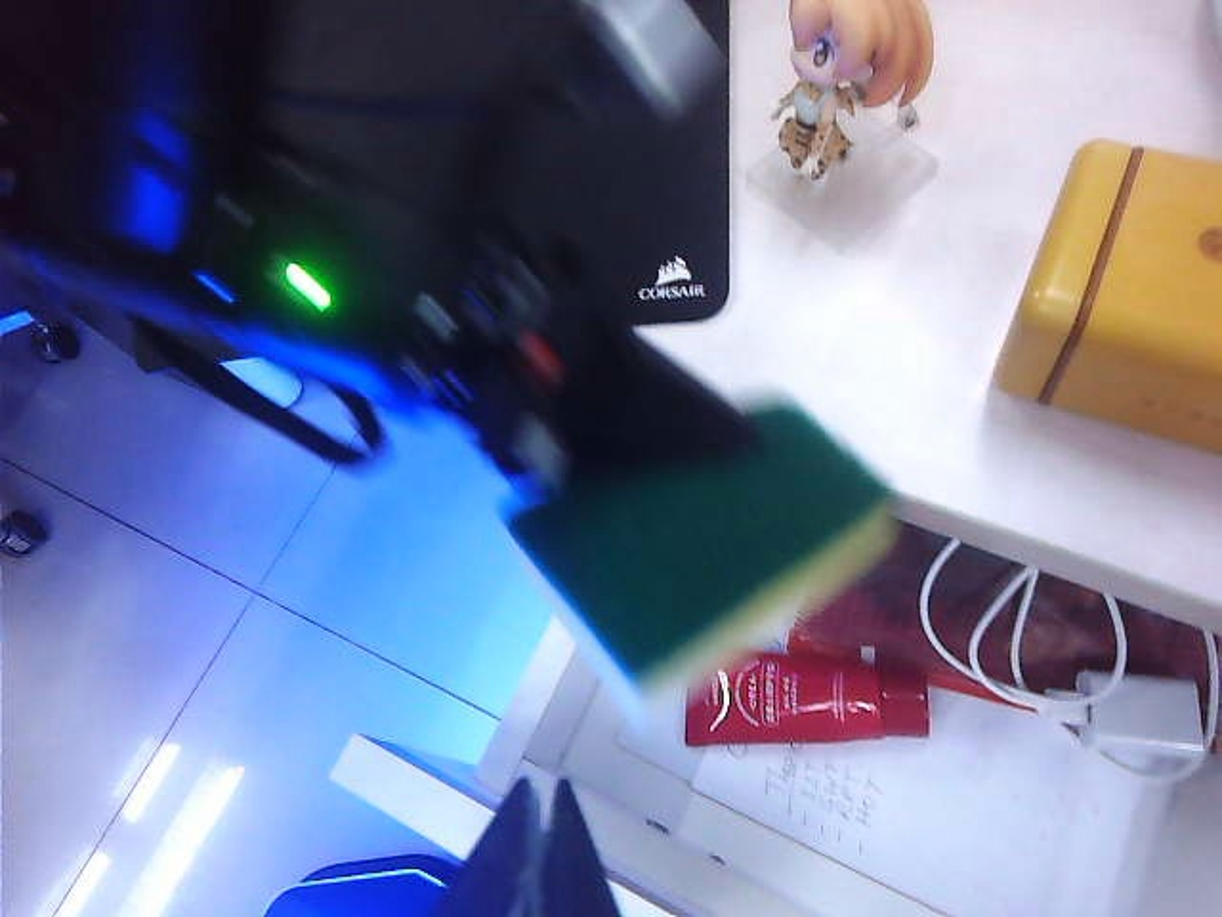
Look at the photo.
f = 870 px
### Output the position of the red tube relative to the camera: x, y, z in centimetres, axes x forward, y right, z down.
(44.5, 8.0, 12.4)

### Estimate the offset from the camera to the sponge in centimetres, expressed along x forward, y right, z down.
(24.5, 1.7, 3.1)

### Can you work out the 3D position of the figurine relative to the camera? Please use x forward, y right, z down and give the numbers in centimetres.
(31.7, 8.8, -14.6)

